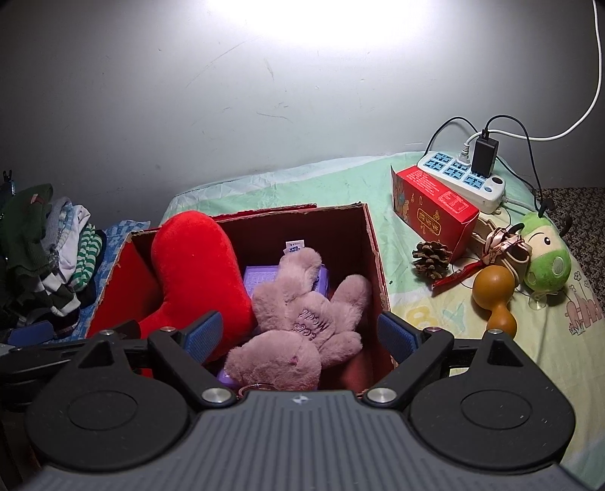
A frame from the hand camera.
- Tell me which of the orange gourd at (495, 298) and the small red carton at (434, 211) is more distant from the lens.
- the small red carton
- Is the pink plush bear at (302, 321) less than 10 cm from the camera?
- no
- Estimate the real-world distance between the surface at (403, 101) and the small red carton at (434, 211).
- 26.1 cm
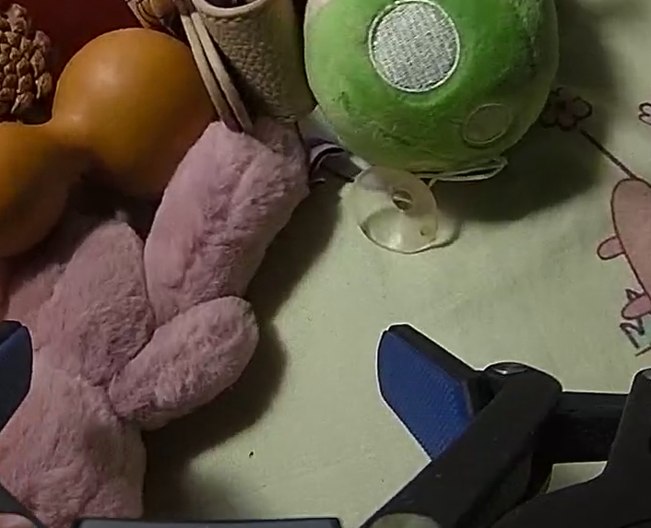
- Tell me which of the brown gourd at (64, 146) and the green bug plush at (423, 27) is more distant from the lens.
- the brown gourd
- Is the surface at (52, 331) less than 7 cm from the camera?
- no
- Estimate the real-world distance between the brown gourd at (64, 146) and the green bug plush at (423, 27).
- 10.8 cm
